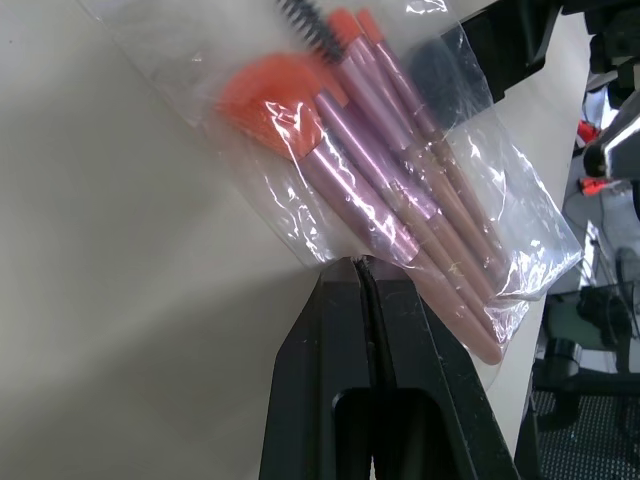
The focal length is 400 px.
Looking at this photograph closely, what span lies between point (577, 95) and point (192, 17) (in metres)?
0.27

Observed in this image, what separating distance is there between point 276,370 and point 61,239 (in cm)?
4.6

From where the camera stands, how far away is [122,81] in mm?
84

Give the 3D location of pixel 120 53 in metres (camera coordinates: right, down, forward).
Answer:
(-0.043, -0.040, 0.085)

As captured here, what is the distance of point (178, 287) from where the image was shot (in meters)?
0.08

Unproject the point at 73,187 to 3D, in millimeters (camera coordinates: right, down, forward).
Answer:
(-47, -9, 74)

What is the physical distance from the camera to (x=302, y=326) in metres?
0.07

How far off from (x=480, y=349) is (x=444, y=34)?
11.4 cm

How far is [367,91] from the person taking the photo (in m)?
0.11

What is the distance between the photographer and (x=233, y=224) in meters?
0.09

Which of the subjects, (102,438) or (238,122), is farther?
(238,122)

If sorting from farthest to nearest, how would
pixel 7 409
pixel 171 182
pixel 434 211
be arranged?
1. pixel 434 211
2. pixel 171 182
3. pixel 7 409

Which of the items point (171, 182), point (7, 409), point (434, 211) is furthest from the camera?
point (434, 211)

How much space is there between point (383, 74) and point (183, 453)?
109mm

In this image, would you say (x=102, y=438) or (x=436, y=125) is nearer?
(x=102, y=438)

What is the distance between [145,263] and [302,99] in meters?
0.05

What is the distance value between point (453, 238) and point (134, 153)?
0.291 ft

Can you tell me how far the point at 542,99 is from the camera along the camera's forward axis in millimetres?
224

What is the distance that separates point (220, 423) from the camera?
79mm

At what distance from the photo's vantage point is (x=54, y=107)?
0.07 m

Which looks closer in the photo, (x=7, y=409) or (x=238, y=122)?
(x=7, y=409)

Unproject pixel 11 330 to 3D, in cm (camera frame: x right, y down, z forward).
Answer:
(-5.1, 1.6, 6.4)

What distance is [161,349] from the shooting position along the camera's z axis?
7.6 centimetres
